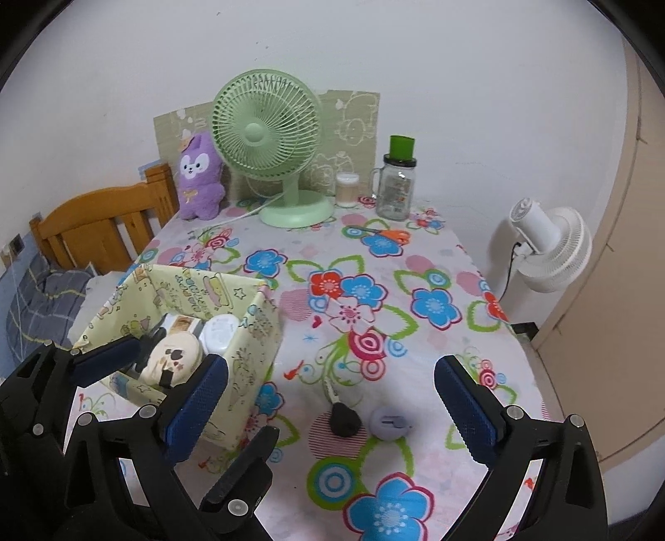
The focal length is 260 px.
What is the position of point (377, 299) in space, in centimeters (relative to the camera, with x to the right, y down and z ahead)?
(6.9, 2.1, 36.9)

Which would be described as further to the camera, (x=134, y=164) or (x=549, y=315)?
(x=549, y=315)

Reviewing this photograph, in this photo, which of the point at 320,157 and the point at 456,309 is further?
the point at 320,157

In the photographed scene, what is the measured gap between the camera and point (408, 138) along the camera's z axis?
1.457 feet

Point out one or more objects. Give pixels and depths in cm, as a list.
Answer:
- small lilac round gadget (389,423): 22.8 cm
- floral tablecloth (374,266): 42.7 cm
- round cream compact (173,361): 23.1 cm
- black plug (344,420): 23.5 cm

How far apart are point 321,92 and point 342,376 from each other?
0.592 metres

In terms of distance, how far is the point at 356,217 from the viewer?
0.559 meters

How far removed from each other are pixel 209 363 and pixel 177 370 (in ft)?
0.576

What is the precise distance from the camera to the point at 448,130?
52.8 centimetres

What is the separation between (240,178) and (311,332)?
501mm

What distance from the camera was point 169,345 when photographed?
0.817 feet

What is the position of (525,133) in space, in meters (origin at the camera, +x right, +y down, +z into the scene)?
(0.578, -0.446, 0.488)

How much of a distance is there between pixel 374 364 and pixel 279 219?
1.208ft

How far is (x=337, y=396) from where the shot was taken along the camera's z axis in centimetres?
25.8

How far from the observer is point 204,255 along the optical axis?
0.450 metres

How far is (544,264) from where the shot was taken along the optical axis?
20.91 inches

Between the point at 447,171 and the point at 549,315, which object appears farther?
the point at 549,315

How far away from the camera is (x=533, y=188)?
604 millimetres
